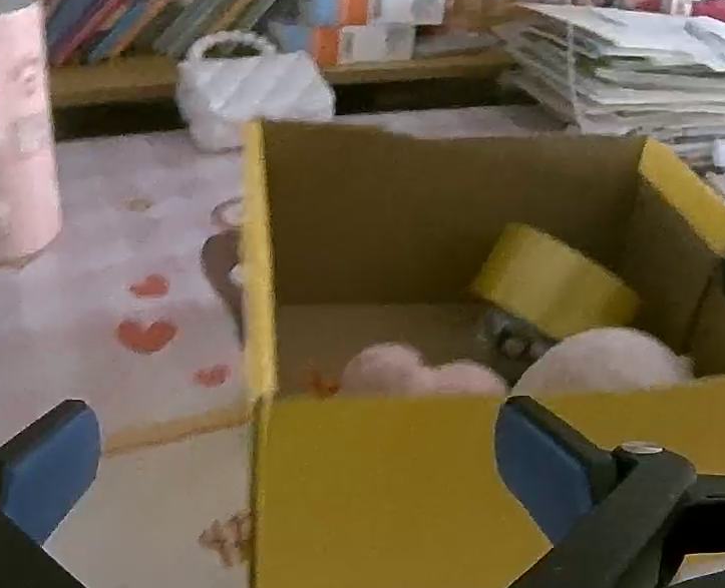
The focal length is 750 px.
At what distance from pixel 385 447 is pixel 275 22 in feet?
1.952

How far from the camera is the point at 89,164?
57.7cm

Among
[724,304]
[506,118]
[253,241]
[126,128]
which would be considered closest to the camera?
[253,241]

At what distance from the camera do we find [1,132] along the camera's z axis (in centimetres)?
40.0

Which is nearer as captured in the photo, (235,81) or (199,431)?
(199,431)

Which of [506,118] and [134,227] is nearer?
[134,227]

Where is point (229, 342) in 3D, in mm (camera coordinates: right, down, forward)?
(-74, 27, 414)

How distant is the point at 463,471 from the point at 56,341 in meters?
0.259

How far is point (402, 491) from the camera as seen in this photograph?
9.36 inches

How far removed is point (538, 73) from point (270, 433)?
59.7 centimetres

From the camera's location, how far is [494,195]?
421 millimetres

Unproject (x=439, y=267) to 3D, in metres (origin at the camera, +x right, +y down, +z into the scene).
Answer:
(0.046, -0.015, 0.446)

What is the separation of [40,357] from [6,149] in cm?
13.1

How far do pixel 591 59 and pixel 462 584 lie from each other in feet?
1.644

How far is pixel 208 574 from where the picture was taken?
0.286 m

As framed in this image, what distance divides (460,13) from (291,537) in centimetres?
70.9

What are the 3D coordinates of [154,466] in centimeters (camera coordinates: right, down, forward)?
(-9.5, 8.1, 33.2)

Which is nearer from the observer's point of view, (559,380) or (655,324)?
(559,380)

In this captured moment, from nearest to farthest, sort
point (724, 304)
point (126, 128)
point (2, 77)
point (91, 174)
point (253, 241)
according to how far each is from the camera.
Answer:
point (253, 241)
point (724, 304)
point (2, 77)
point (91, 174)
point (126, 128)

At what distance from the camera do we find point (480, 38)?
32.30 inches

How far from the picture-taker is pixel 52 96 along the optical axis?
0.618 m

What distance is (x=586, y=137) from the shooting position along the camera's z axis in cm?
41.1

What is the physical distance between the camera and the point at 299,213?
1.350 feet
